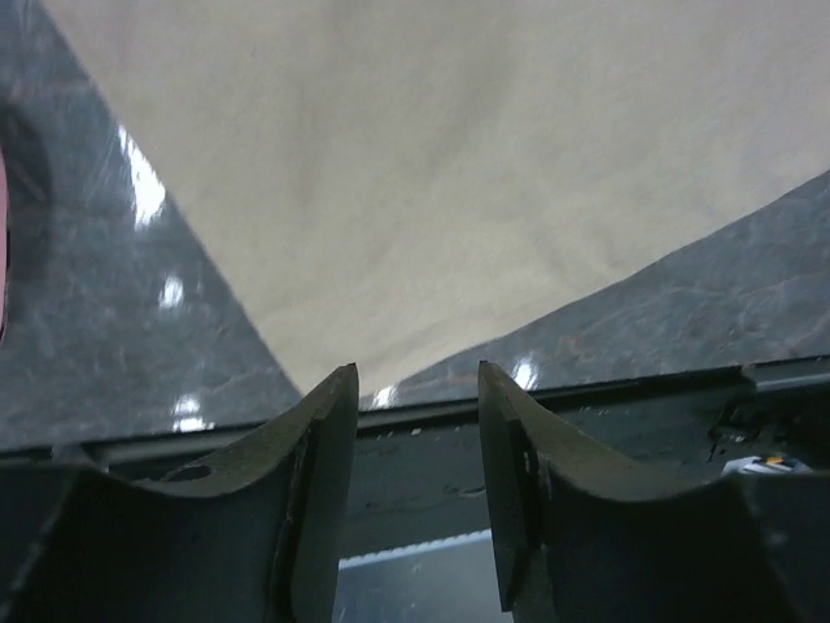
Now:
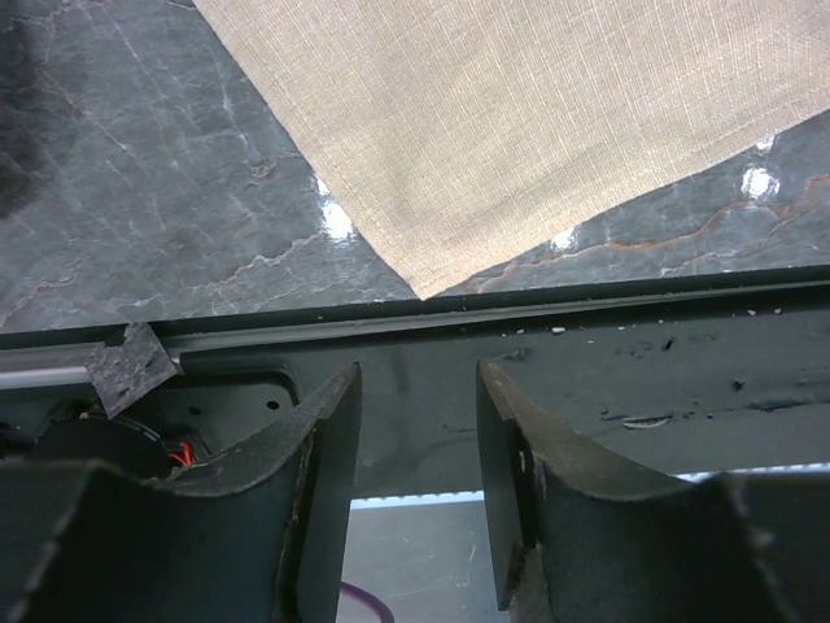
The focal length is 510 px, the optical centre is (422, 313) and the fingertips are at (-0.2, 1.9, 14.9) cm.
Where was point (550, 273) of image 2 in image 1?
[411, 396]
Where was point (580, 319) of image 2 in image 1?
[430, 424]
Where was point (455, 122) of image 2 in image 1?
[358, 304]
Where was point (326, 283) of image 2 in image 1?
[252, 406]
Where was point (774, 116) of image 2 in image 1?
[540, 307]
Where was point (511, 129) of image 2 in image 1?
[392, 309]
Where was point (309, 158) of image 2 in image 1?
[254, 324]
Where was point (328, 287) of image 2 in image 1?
[253, 409]
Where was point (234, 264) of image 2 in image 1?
[178, 394]
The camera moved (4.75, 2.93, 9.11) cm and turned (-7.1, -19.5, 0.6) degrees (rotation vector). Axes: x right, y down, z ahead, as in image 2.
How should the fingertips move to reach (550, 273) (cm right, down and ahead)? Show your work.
Same point in image 1: (411, 396)
Lens distortion: small
With the camera's turn undone = (411, 396) rotated by (7.1, 19.5, -0.6) degrees = (590, 333)
Shift in y = 333 - 273 = 60 px
Pixels from centre = 333 - 313 = 20 px
Depth = (focal length * move down - pixels from centre * move ahead) / shift = (510 * 2.93 - 20 * 9.11) / 60 = (1494.3 - 182.2) / 60 = 1312.1 / 60 = 21.9 cm
Right of the camera = (x - centre x) * depth / focal length = (550 - 422) * 21.9 / 510 = 5.5 cm
Down from the camera = (y - centre y) * depth / focal length = (273 - 313) * 21.9 / 510 = -1.7 cm
From the fingertips = (right, down, depth) - fingertips = (5.5, -1.7, 21.9) - (-0.2, 1.9, 14.9) = (5.7, -3.6, 7.0) cm
Would closing now pinch that exact spot? no
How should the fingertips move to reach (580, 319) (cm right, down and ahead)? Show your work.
Same point in image 1: (430, 424)
Lens distortion: small
With the camera's turn undone = (430, 424) rotated by (7.1, 19.5, -0.6) degrees = (611, 363)
Shift in y = 363 - 319 = 44 px
Pixels from centre = 363 - 313 = 50 px
Depth = (focal length * move down - pixels from centre * move ahead) / shift = (510 * 2.93 - 50 * 9.11) / 44 = (1494.3 - 455.5) / 44 = 1038.8 / 44 = 23.6 cm
Right of the camera = (x - centre x) * depth / focal length = (580 - 422) * 23.6 / 510 = 7.3 cm
Down from the camera = (y - centre y) * depth / focal length = (319 - 313) * 23.6 / 510 = 0.3 cm
From the fingertips = (right, down, depth) - fingertips = (7.3, 0.3, 23.6) - (-0.2, 1.9, 14.9) = (7.5, -1.6, 8.7) cm
Would closing now pinch that exact spot? no
